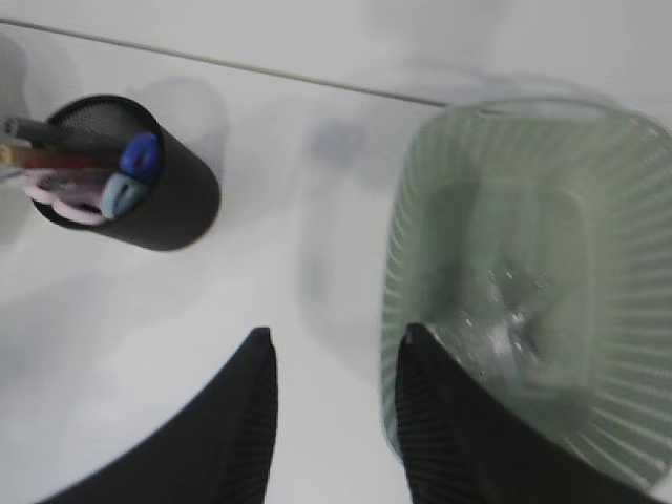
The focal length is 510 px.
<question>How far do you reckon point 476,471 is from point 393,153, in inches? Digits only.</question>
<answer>13.0</answer>
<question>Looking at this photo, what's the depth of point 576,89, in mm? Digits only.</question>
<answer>376</answer>
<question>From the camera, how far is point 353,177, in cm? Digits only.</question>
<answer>38.3</answer>
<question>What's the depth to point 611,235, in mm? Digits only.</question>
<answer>339</answer>
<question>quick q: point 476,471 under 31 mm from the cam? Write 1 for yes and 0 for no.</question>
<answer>0</answer>
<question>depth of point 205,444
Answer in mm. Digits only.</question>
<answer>72</answer>
